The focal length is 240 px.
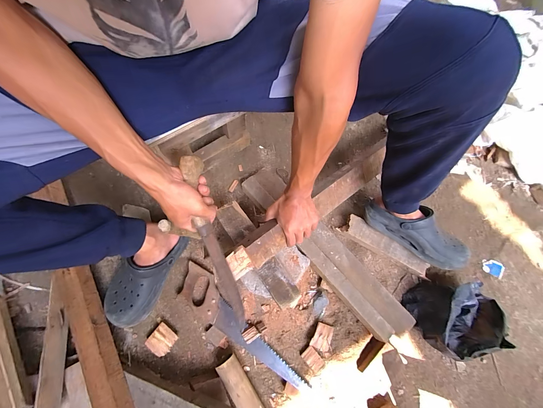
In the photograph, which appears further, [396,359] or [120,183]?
[120,183]

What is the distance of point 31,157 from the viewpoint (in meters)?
0.308

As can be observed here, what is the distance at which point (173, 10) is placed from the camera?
247mm

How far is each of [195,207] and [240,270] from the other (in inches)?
8.43

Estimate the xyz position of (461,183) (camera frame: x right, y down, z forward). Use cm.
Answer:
(60.2, -6.3, 77.4)

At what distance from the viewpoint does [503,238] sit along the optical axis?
0.725 meters

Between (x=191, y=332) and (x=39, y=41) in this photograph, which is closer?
(x=39, y=41)

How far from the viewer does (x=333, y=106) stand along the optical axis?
30.3 cm

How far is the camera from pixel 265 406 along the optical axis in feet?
1.855

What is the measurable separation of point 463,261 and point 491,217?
0.929 ft

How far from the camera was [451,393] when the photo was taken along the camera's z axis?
59.6 centimetres

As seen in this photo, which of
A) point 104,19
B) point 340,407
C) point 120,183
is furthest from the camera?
point 120,183

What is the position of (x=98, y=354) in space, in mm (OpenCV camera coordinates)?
(-364, 315, 513)

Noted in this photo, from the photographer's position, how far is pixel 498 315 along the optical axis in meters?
0.566

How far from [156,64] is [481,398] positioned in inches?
38.58

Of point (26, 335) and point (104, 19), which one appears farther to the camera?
point (26, 335)

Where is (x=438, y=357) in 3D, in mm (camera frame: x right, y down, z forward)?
(423, 388, 619)

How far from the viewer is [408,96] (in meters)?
0.297

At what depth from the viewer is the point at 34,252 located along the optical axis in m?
0.357

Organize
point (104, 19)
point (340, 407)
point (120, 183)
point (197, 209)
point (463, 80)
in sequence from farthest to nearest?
point (120, 183), point (340, 407), point (197, 209), point (463, 80), point (104, 19)

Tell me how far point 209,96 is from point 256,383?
630 millimetres

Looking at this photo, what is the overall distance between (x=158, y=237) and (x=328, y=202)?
409 millimetres

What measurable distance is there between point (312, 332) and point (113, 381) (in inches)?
17.96
